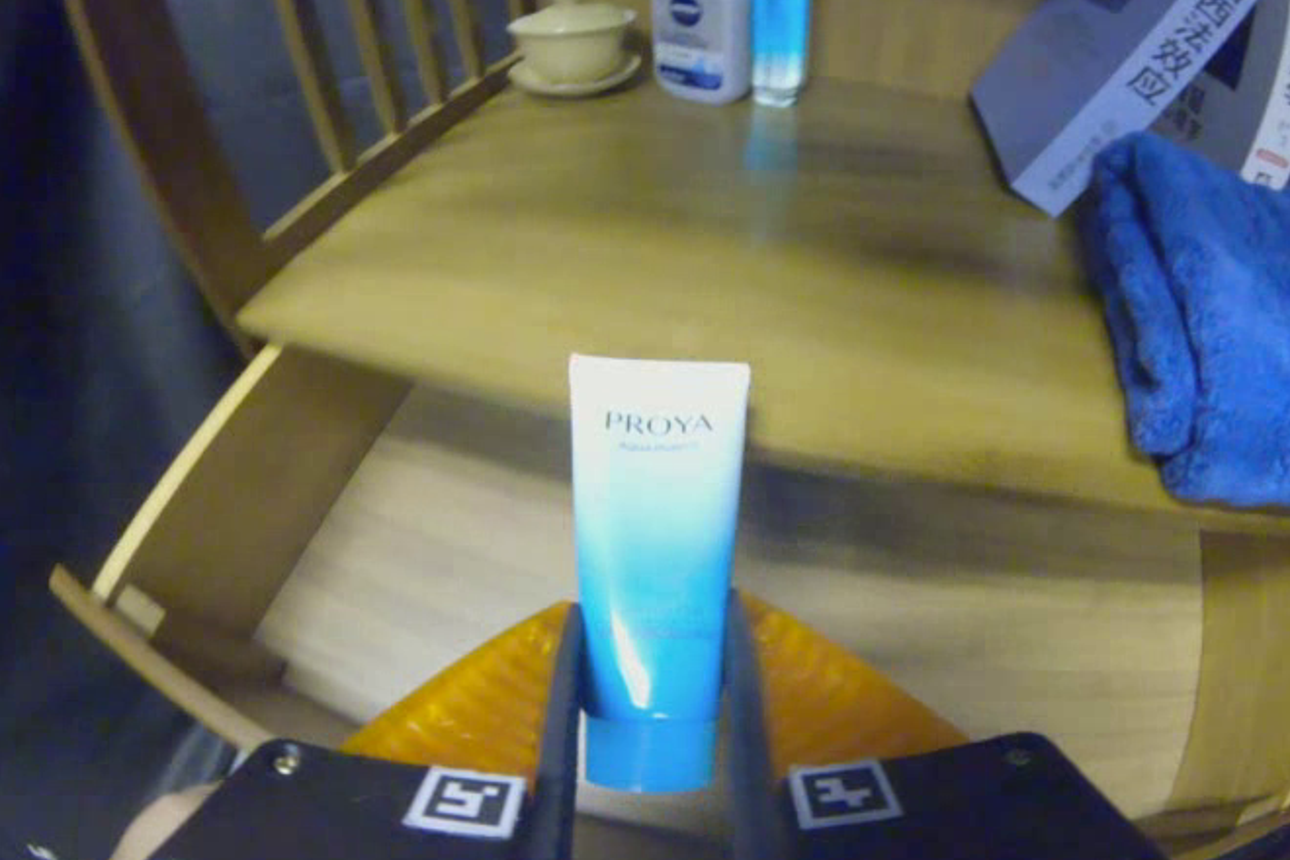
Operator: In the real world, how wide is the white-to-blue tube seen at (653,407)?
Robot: 3 cm
